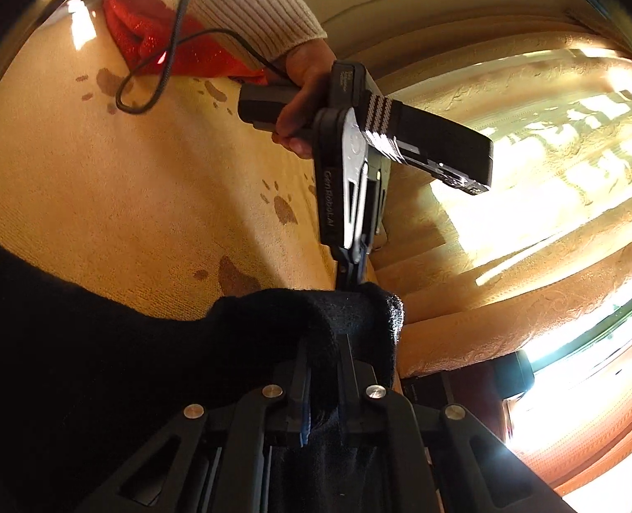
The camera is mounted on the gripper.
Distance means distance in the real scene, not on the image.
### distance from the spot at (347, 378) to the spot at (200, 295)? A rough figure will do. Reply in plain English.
It's about 8 cm.

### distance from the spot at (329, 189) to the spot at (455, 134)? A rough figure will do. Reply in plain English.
It's about 9 cm.

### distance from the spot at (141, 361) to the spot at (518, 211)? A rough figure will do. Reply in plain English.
It's about 53 cm.

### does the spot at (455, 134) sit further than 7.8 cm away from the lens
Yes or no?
yes

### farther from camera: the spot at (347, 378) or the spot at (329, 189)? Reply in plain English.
The spot at (329, 189).

